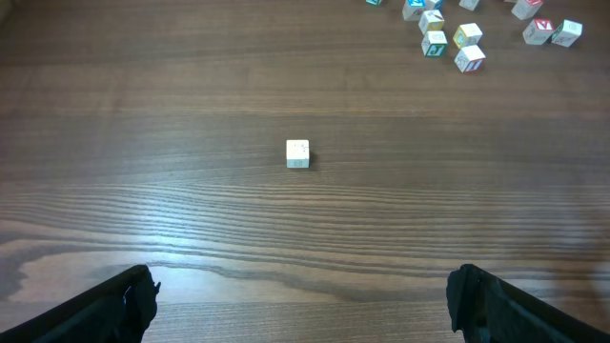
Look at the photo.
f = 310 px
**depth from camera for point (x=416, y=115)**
48.5 cm or so.

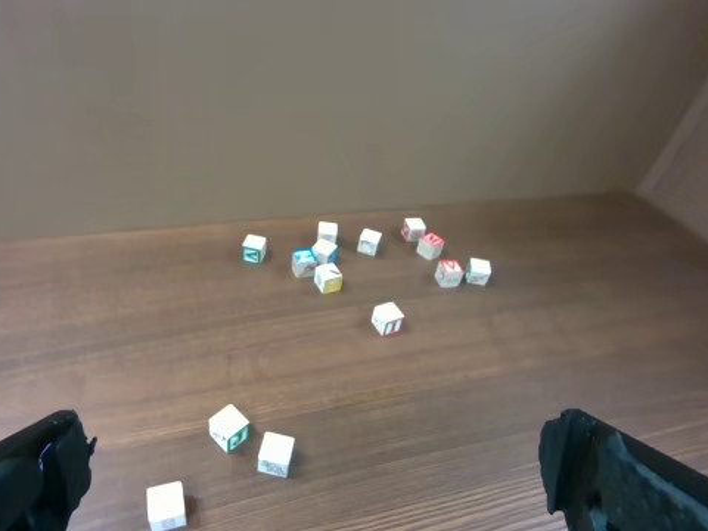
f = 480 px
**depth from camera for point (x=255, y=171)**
74.9 cm or so.

